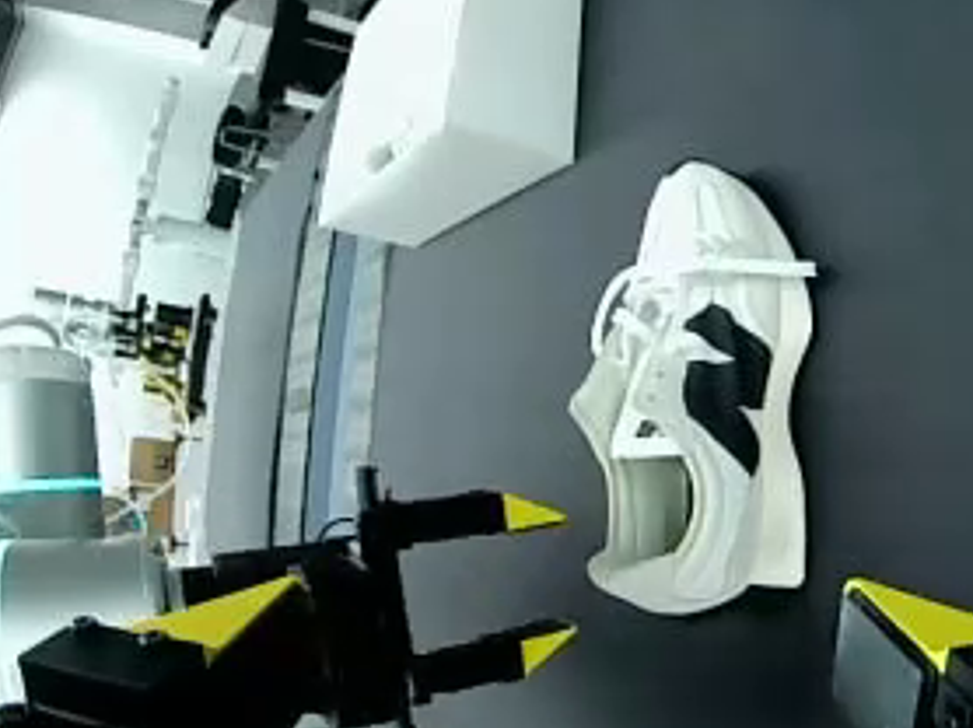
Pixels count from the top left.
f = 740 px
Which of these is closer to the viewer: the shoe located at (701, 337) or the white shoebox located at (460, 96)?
shoe
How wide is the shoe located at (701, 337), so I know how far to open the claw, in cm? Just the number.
12.5
